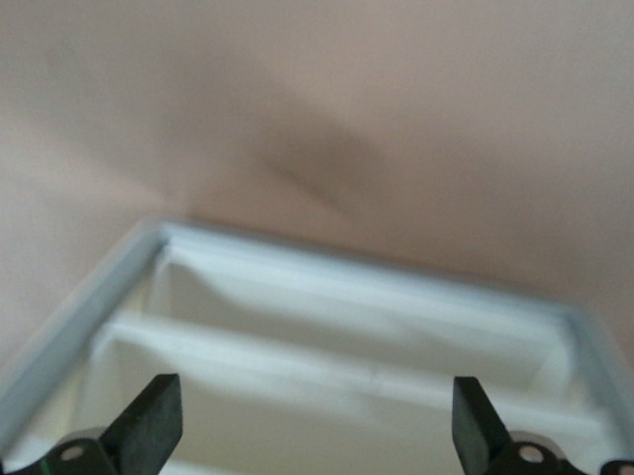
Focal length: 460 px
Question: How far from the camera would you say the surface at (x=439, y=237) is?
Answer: I'd say 28.0 centimeters.

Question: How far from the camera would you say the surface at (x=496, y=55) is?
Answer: I'd say 22.1 centimeters.

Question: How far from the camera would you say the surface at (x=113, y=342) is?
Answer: I'd say 22.8 centimeters.

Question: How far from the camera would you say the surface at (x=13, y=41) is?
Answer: I'd say 26.5 centimeters.

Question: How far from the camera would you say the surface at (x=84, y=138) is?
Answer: I'd say 29.0 centimeters.

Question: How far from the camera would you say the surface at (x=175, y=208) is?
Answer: I'd say 30.4 centimeters.

